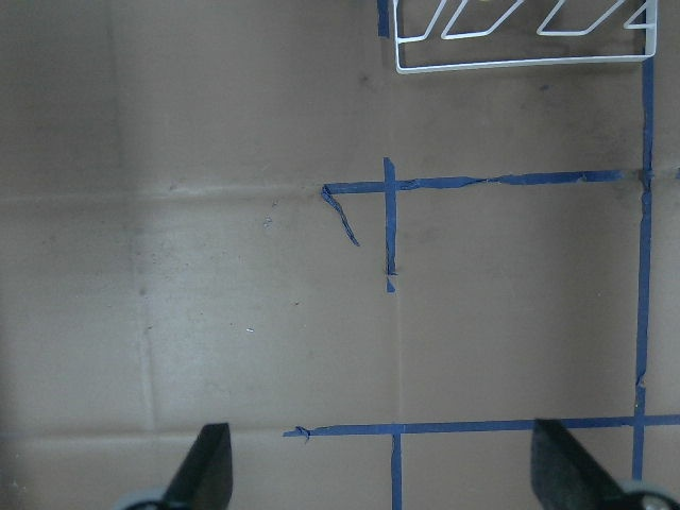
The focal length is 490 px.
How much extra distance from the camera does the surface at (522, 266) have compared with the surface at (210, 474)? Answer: 351mm.
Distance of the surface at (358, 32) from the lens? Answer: 454mm.
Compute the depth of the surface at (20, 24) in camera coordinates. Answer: 460mm.
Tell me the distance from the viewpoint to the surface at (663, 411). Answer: 487mm.
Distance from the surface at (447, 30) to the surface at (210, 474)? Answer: 434mm.
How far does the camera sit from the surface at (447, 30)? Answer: 448mm.
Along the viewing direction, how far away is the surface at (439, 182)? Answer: 468mm.
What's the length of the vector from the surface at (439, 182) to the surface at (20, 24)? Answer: 421mm.
